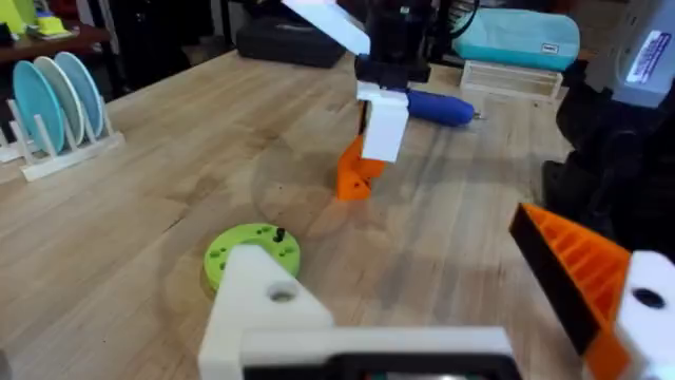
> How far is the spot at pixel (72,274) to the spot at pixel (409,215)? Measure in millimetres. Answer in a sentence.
It's about 348 mm.
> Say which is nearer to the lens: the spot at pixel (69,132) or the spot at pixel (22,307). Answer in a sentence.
The spot at pixel (22,307) is closer.
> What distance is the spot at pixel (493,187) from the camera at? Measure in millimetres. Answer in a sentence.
I'd estimate 511 mm.
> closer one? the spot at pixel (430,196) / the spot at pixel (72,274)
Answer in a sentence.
The spot at pixel (72,274) is the nearer one.
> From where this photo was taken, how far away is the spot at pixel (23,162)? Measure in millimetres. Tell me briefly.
Somewhere near 501 mm.
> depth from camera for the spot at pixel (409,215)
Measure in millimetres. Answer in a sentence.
The camera is 451 mm from the spot at pixel (409,215).
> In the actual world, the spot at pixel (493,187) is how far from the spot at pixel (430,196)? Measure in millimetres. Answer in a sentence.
I'd say 94 mm.
